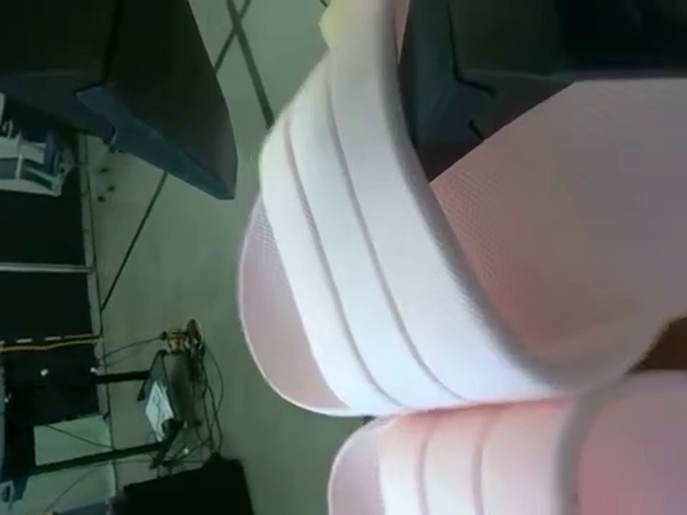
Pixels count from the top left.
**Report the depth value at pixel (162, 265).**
3.17 meters.

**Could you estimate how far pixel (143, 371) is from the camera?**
2.98 meters.

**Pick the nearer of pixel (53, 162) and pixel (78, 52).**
Pixel (78, 52).

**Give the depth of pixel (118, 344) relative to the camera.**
3.60 meters.

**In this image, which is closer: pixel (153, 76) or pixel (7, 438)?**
Pixel (153, 76).

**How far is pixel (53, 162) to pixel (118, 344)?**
1.58 meters.

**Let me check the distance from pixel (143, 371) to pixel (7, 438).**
0.81 meters.

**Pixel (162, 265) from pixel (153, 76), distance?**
3.33 meters.

